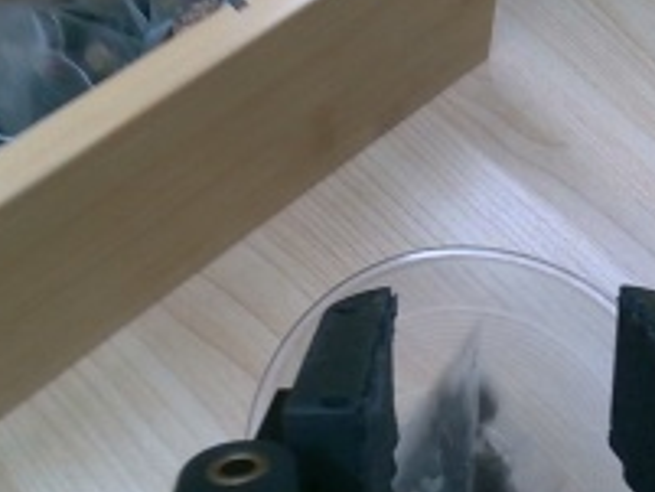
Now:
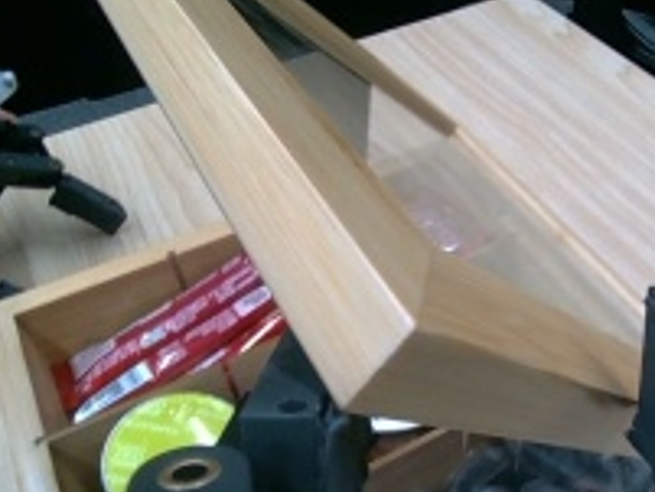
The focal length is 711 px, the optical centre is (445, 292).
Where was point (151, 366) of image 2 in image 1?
out of view
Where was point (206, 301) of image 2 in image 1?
out of view
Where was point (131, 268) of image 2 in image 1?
out of view
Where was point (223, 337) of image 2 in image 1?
out of view
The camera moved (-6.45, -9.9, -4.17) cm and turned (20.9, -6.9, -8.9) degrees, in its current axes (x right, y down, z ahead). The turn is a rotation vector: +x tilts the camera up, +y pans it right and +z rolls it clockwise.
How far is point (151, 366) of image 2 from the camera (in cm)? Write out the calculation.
In image 1: out of view, so can't triangulate
Estimated depth ≈ 29.7 cm
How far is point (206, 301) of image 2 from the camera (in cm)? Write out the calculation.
In image 1: out of view, so can't triangulate
Estimated depth ≈ 31.5 cm
